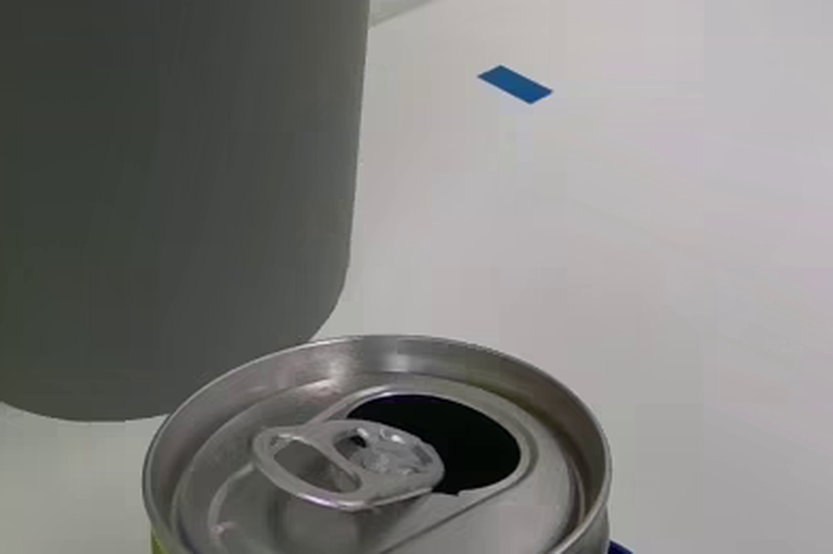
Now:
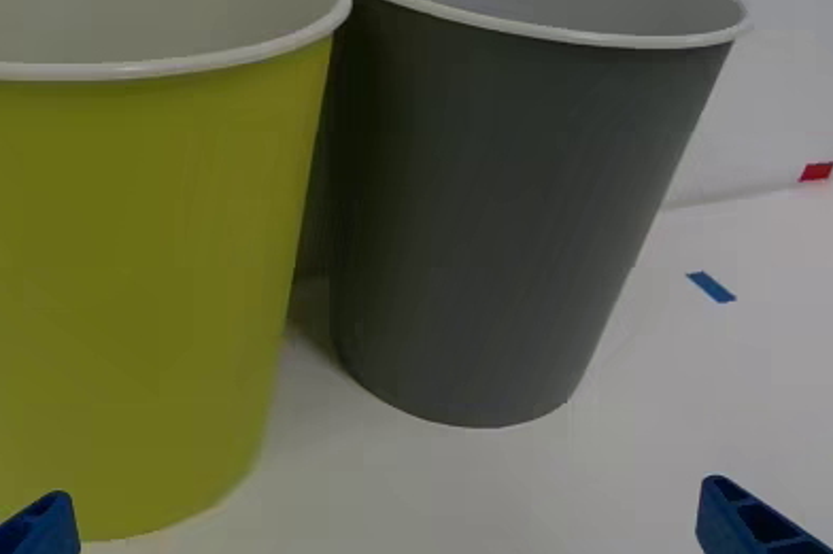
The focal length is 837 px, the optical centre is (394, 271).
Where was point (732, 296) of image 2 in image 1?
[546, 90]
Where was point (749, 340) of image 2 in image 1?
[578, 147]
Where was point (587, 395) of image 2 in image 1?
[363, 297]
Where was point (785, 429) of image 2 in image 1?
[653, 265]
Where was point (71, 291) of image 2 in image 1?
out of view
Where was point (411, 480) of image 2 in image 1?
[82, 543]
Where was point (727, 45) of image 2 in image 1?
out of view
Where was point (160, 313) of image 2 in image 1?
out of view
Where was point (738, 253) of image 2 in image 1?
[542, 32]
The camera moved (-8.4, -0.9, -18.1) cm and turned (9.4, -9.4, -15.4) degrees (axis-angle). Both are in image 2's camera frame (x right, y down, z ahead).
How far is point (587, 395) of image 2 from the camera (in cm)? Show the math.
Match in image 1: (363, 297)
Lens distortion: small
Without the rotation = (363, 297) rotated by (-9.4, 9.4, 15.4) degrees = (475, 445)
Parallax in x = 475 - 587 = -112 px
Pixels from centre = 475 - 394 = 81 px
Depth = (focal length × move right - pixels from centre × move ahead) / parallax = (837 × (-8.4) - 81 × (-18.1)) / (-112) = (-7030.8 - (-1466.1)) / (-112) = -5564.7 / (-112) = 49.7 cm
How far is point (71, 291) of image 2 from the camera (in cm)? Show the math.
Match in image 1: out of view, so can't triangulate
Estimated depth ≈ 28.5 cm
